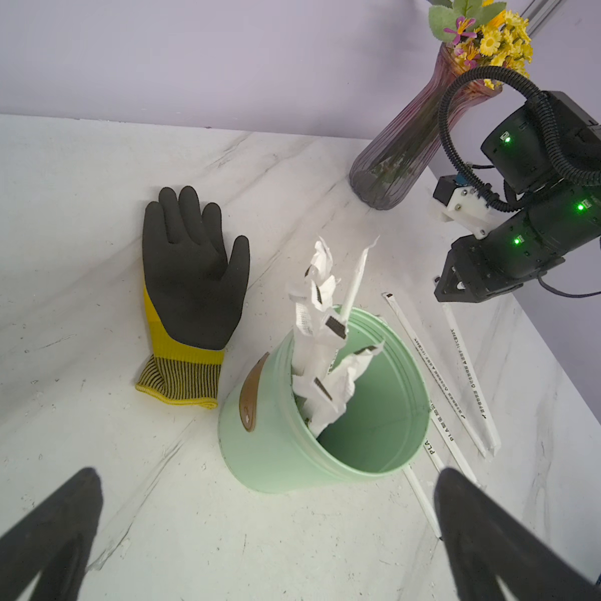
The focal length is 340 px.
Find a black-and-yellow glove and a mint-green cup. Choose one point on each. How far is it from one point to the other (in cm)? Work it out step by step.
Black-and-yellow glove: pixel (195, 286), depth ≈ 35.8 cm
Mint-green cup: pixel (275, 458), depth ≈ 22.6 cm
Offset in the image plane ≈ 13.9 cm
Depth offset = 35.8 - 22.6 = 13.2 cm
Straight-line distance = √(offset in the image plane² + depth offset²) = √(13.9² + 13.2²) = 19.2 cm
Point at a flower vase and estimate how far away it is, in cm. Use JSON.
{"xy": [388, 166], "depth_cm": 53.1}
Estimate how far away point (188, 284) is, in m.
0.355
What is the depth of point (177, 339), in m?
0.323
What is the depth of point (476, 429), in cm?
44.6
